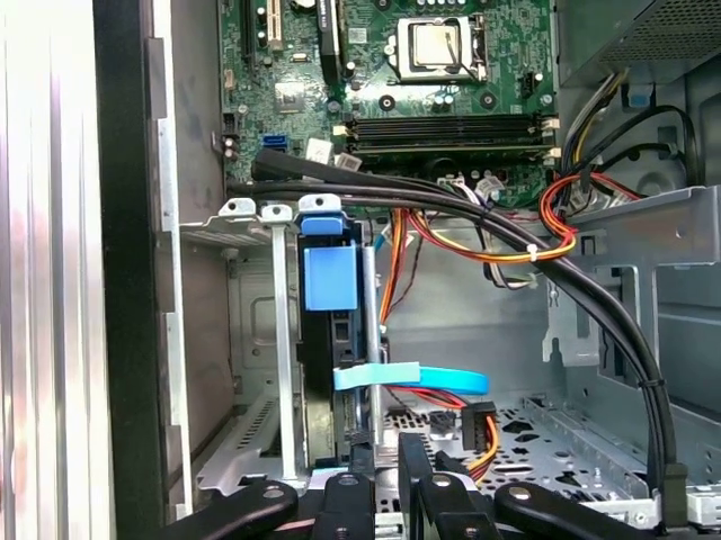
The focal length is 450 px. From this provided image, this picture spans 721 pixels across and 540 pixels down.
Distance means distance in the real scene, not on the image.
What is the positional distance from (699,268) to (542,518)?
232 millimetres

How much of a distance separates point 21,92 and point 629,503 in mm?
463

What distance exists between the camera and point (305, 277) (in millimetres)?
184

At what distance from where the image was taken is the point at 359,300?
0.20 meters

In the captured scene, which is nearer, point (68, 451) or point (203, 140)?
point (203, 140)

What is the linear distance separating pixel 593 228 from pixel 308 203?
202 millimetres

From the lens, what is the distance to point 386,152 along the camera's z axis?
293mm

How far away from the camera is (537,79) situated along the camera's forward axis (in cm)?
31.9

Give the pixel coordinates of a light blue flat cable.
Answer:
(411, 377)

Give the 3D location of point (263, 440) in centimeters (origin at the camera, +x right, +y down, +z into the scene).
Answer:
(-5.3, 8.9, 24.1)

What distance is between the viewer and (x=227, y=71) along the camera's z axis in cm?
32.1

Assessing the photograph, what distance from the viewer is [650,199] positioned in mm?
222

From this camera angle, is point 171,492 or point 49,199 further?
point 49,199

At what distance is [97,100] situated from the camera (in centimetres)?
16.7

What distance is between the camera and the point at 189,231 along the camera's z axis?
20.2cm

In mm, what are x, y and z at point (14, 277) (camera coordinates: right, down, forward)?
(-266, 1, 337)

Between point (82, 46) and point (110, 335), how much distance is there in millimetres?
290

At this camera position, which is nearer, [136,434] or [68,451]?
[136,434]
